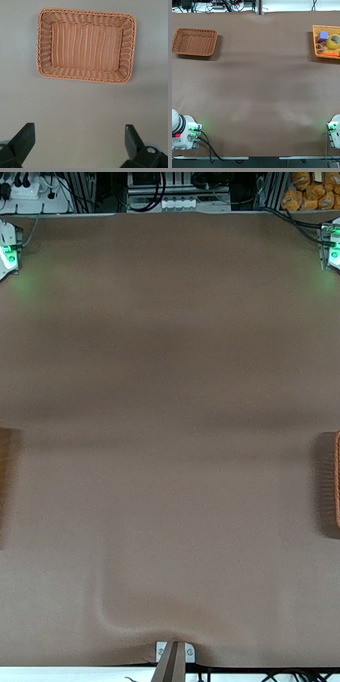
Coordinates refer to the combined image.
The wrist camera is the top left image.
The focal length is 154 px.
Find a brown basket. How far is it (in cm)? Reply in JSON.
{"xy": [86, 11], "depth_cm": 52.7}
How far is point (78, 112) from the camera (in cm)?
64.7
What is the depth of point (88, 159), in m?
0.678
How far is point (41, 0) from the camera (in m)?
0.585
